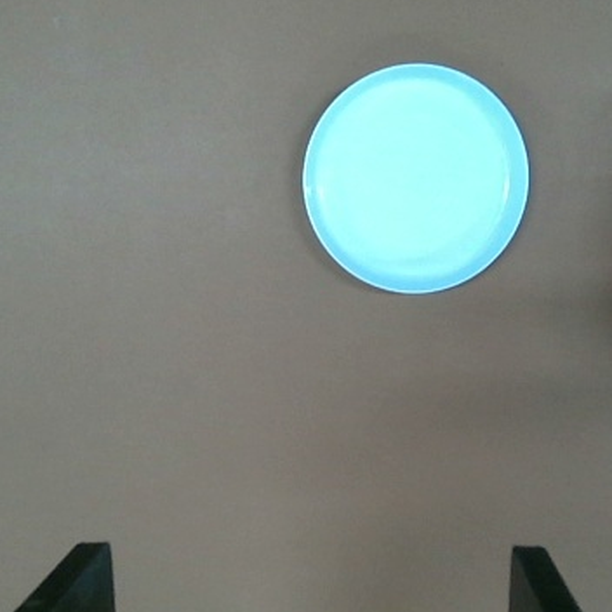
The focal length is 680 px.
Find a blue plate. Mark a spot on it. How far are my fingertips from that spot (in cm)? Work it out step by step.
Where the fingertips would meet: at (311, 583), depth ≈ 16.4 cm
Blue plate: at (414, 186), depth ≈ 56.9 cm
Ahead = object depth − fingertip depth = 56.9 − 16.4 = 40.5 cm
Right of the fingertips ≈ 6.2 cm
Down from the fingertips ≈ -18.2 cm
Distance = √(ahead² + right² + down²) = √(40.5² + 6.2² + (-18.2)²) = 44.8 cm
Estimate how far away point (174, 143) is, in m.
0.567
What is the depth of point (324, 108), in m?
0.563
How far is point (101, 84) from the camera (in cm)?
55.9
